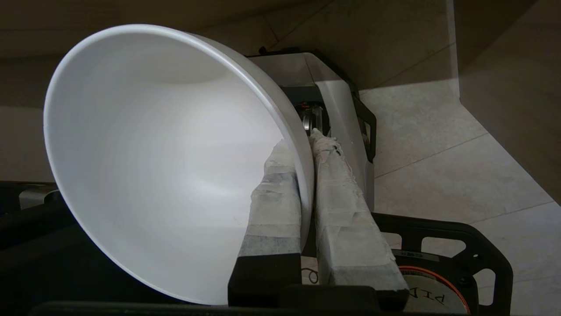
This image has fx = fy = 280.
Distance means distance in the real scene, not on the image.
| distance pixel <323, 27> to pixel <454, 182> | 0.702m |
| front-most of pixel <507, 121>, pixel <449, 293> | pixel <449, 293> |
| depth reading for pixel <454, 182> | 0.994m |
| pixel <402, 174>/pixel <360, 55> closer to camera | pixel <360, 55> |
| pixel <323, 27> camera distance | 0.887m |
